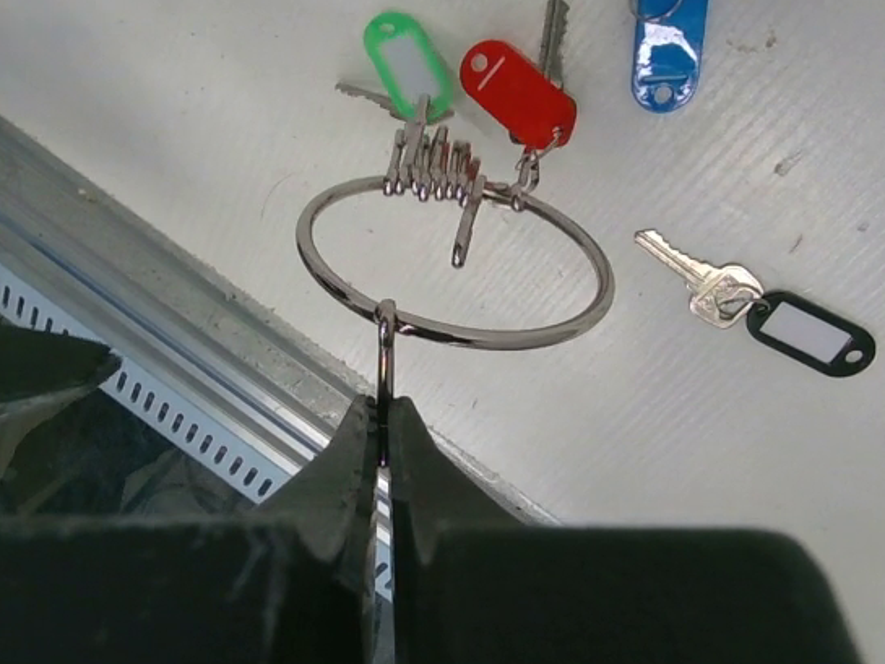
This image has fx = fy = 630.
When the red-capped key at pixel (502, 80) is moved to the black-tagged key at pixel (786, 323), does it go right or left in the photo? right
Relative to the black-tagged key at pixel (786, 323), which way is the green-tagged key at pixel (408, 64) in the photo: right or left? left
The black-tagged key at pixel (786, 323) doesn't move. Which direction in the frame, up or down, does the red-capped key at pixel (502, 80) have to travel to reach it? down
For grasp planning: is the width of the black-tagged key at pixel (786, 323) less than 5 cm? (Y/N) Y
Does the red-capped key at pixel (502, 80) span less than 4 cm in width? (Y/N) Y
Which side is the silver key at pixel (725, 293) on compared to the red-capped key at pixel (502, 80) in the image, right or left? right
